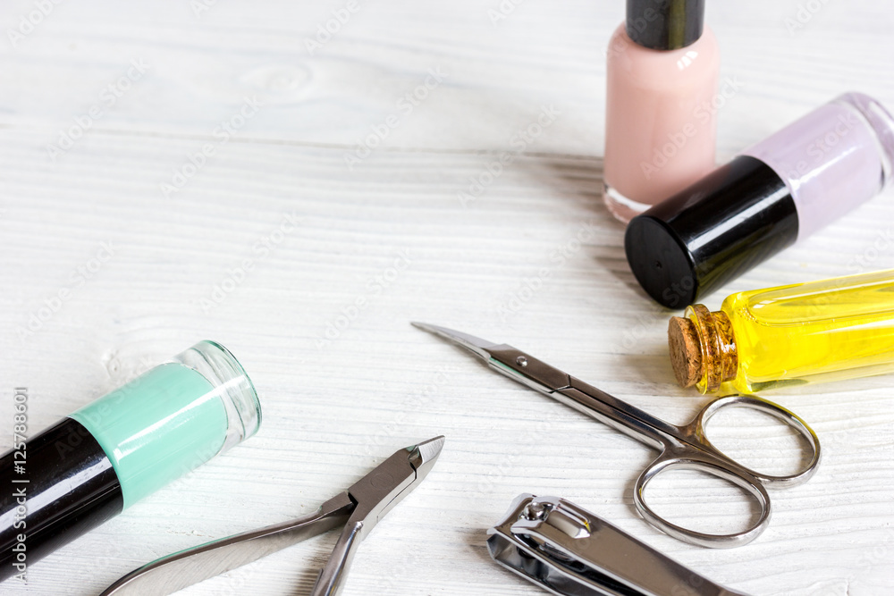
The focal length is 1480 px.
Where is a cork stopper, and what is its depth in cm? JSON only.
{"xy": [685, 350], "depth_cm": 30.2}
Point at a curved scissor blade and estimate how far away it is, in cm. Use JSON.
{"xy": [459, 339], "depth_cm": 32.1}
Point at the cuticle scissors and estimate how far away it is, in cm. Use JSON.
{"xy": [652, 433], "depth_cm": 29.9}
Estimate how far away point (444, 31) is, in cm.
40.8
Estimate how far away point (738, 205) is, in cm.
31.9
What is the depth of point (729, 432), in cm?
30.4
